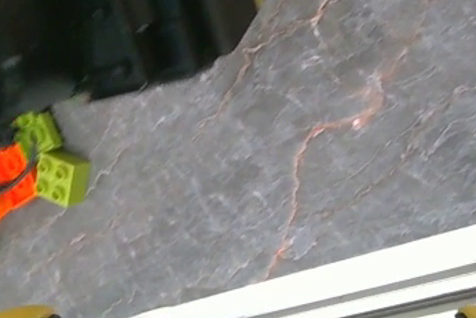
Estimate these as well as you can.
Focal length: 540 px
<question>Check whether the width of the lime brick @ 63,172 is under 8 centimeters.</question>
<answer>Yes.</answer>
<question>Depth estimate for the orange brick @ 8,161, please. Measure in cm.</question>
<answer>41.7</answer>
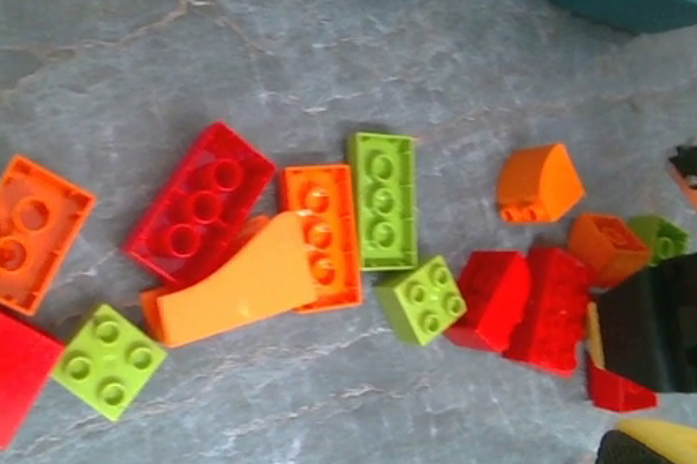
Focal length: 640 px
<question>Check whether the width of the lime green brick @ 109,362 is under 1.4 centimeters.</question>
<answer>No.</answer>
<question>Depth estimate for the lime green brick @ 109,362, please. Measure in cm.</question>
<answer>23.3</answer>
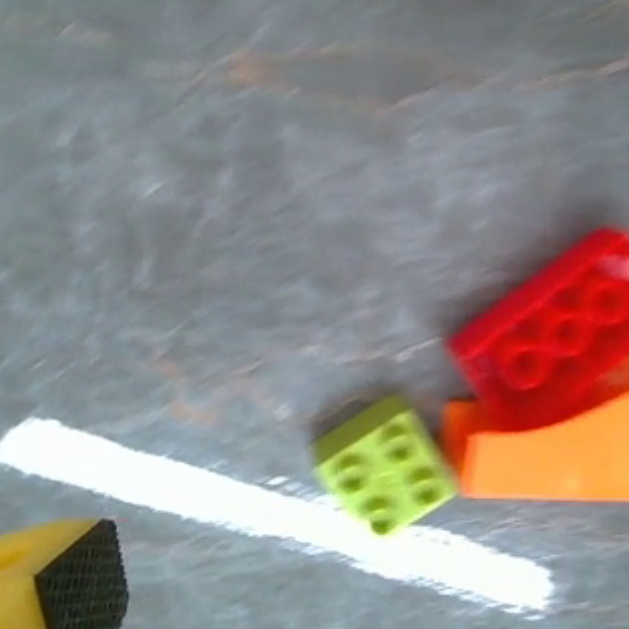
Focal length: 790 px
<question>Check whether the width of the green lego @ 380,465 is under 1 centimeter.</question>
<answer>No.</answer>
<question>Depth estimate for the green lego @ 380,465, please. Measure in cm.</question>
<answer>23.0</answer>
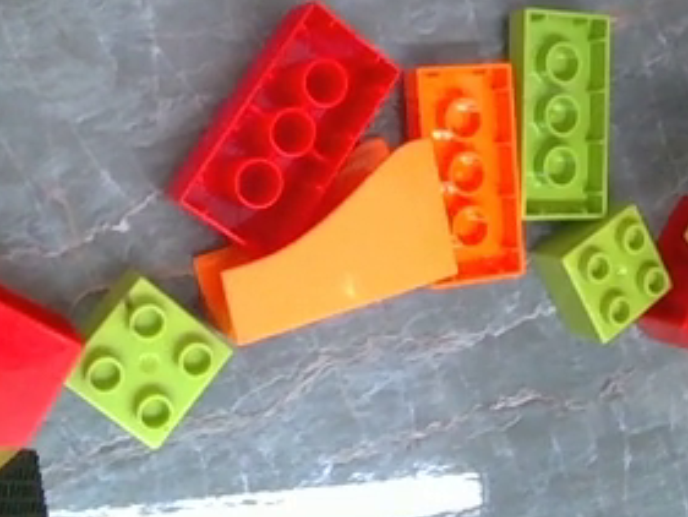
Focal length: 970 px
<question>Check whether the width of the small lime green brick @ 605,273 is under 5 centimeters.</question>
<answer>Yes.</answer>
<question>Depth estimate for the small lime green brick @ 605,273, please. Measure in cm.</question>
<answer>29.4</answer>
